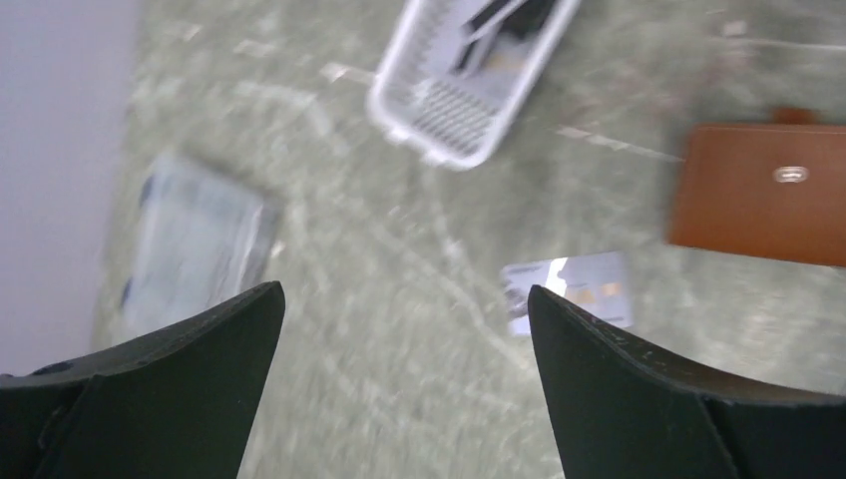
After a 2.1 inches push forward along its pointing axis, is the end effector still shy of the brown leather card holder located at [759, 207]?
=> Yes
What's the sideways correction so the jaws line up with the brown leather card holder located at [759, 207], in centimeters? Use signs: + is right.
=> 19.9
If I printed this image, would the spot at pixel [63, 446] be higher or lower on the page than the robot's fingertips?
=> Lower
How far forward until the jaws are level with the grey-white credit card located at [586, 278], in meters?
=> 0.096
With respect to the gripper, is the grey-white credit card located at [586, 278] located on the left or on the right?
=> right
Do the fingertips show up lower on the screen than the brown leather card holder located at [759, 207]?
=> Yes
